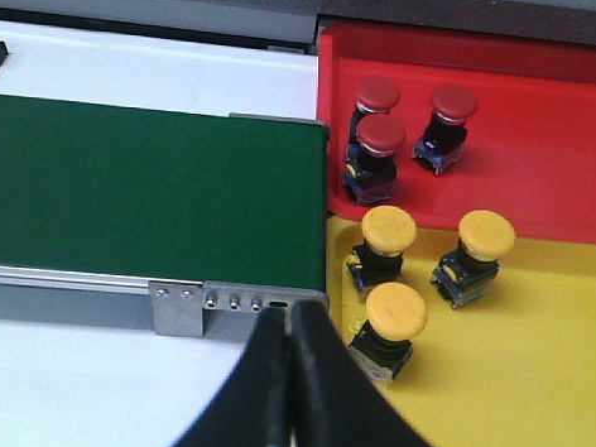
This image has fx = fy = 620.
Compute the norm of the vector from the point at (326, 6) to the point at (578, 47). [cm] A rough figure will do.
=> My estimate is 26 centimetres.
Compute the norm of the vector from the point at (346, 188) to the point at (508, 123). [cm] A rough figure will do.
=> My estimate is 19 centimetres.
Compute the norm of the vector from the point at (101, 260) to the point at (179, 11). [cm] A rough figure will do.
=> My estimate is 32 centimetres.
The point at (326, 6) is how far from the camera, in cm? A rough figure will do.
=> It's 58 centimetres away.
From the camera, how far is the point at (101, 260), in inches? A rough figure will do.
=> Approximately 15 inches.
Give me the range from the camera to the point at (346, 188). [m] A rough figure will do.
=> 0.53 metres.
